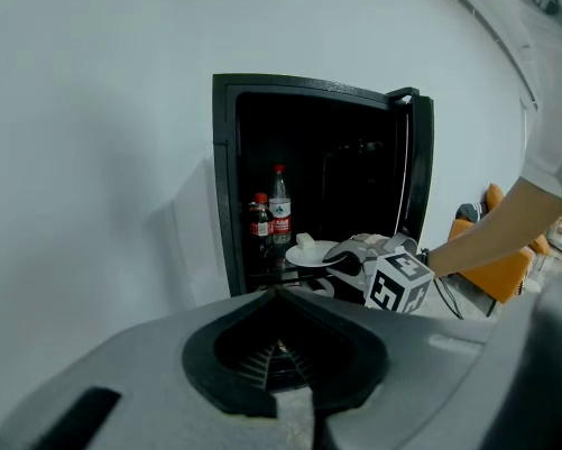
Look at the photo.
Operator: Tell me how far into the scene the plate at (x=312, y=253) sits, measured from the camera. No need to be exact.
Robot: 0.39 m
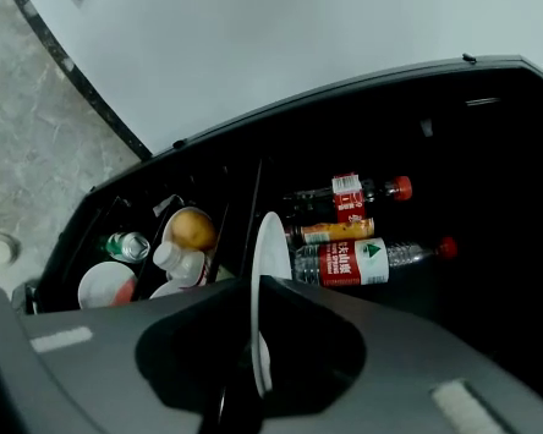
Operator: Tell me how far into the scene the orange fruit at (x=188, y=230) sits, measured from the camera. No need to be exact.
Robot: 0.28 m
